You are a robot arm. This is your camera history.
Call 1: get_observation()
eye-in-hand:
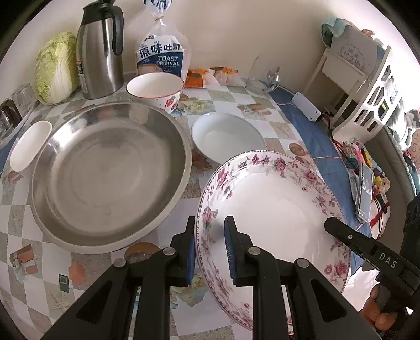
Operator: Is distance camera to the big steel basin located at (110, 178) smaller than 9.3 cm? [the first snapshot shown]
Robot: No
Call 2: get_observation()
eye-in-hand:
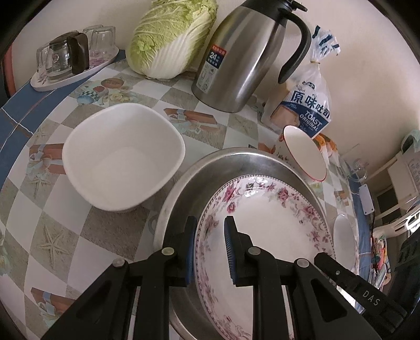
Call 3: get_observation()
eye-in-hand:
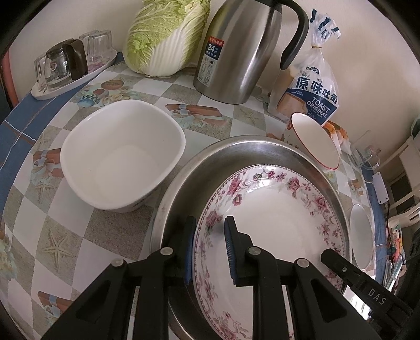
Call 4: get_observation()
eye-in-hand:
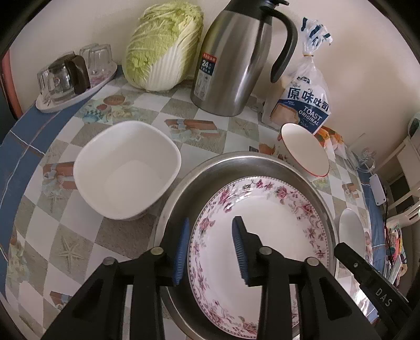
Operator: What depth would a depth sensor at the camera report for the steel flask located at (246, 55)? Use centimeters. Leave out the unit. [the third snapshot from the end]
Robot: 20.4
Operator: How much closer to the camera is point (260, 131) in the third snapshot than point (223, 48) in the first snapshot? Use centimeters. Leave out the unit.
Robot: 13.2
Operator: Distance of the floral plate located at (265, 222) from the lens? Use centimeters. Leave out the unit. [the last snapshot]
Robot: 18.1
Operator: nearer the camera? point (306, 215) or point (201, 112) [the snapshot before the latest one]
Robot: point (306, 215)
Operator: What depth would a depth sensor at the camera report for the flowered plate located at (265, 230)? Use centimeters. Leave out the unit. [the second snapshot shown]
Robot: 16.8
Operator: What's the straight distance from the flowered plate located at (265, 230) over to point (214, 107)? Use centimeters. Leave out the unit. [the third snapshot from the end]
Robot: 24.6
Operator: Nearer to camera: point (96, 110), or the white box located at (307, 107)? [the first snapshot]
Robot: point (96, 110)
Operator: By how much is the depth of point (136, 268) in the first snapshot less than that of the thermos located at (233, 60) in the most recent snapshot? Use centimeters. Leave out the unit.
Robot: 14.9
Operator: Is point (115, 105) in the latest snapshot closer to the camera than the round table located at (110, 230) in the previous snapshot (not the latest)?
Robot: No
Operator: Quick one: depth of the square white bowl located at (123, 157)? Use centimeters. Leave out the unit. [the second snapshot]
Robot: 18.4
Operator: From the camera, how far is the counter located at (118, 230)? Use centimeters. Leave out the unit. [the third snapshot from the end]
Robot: 14.6
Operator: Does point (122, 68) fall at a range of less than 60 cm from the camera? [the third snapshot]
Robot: Yes
